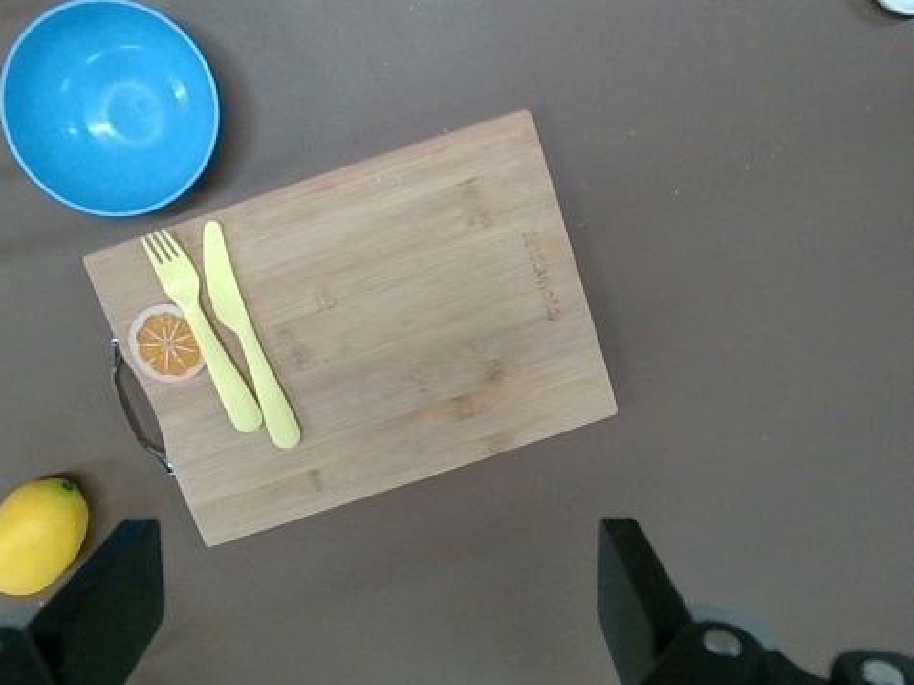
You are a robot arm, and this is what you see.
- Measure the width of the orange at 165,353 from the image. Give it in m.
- Approximately 0.048 metres
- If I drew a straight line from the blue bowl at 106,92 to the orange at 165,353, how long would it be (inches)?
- Approximately 7.2 inches
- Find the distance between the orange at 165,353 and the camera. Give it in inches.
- Approximately 20.7 inches
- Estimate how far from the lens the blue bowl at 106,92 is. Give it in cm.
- Approximately 49.4 centimetres
